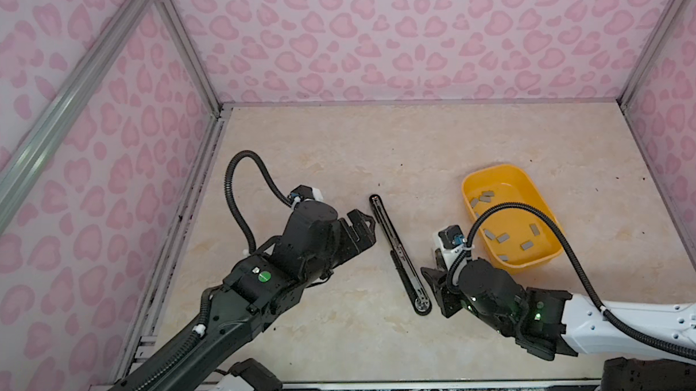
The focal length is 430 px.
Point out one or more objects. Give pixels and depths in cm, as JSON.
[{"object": "black stapler", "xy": [419, 299], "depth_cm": 85.3}]
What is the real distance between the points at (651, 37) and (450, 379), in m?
0.95
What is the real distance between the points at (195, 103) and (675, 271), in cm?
124.5
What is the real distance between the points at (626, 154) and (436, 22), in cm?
60.5
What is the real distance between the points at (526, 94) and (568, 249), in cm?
72.1
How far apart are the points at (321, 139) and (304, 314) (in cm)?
46.2
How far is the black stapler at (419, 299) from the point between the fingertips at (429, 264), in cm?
9.4
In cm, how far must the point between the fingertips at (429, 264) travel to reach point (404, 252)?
12.9
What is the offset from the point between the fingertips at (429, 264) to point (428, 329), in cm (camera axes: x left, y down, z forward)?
0.0, 13.7, 3.5
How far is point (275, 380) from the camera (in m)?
0.67
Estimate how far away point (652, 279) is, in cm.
90.5
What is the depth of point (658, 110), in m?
1.14
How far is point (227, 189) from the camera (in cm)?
57.3
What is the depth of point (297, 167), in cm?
109.7
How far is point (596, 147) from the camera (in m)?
1.14
